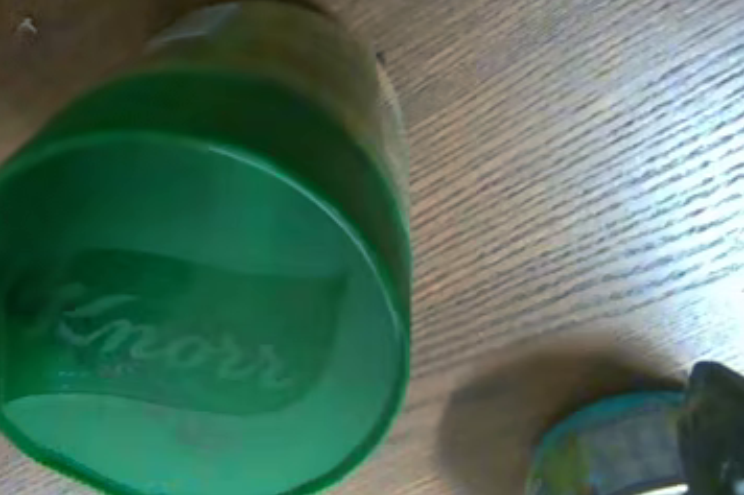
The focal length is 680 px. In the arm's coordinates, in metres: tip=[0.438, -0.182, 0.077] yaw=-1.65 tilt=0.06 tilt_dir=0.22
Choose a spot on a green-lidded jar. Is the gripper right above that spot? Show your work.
Green-lidded jar: at (187, 297)
Where the gripper would land: (335, 399)
Error right in the picture ≈ -0.018 m
Error up in the picture ≈ 0.018 m
Picture right, in the arm's axes = (cos(yaw), sin(yaw)) = (cos(-1.65), sin(-1.65)) = (-0.079, -0.997)
Picture up, in the arm's axes = (-sin(yaw), cos(yaw)) = (0.997, -0.079)
Move = error right * picture right + error up * picture up = -0.018 * (-0.079, -0.997) + 0.018 * (0.997, -0.079) = (0.019, 0.017) m
New position = tip + move = (0.438, -0.182) + (0.019, 0.017) = (0.457, -0.165) m
Length of the move = sqrt(0.019^2 + 0.017^2) = 0.025 m
Lined up (within 0.02 m)? 0.025 >= 0.02, so no
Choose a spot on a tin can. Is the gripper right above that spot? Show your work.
Tin can: at (617, 456)
Where the gripper would land: (335, 399)
Error right in the picture ≈ 0.074 m
Error up in the picture ≈ -0.074 m
Picture right, in the arm's axes = (cos(yaw), sin(yaw)) = (cos(-1.65), sin(-1.65)) = (-0.079, -0.997)
Picture up, in the arm's axes = (-sin(yaw), cos(yaw)) = (0.997, -0.079)
Move = error right * picture right + error up * picture up = 0.074 * (-0.079, -0.997) + (-0.074) * (0.997, -0.079) = (-0.080, -0.068) m
New position = tip + move = (0.438, -0.182) + (-0.080, -0.068) = (0.358, -0.250) m
Length of the move = sqrt((-0.080)^2 + (-0.068)^2) = 0.105 m
Lined up (within 0.02 m)? 0.105 >= 0.02, so no
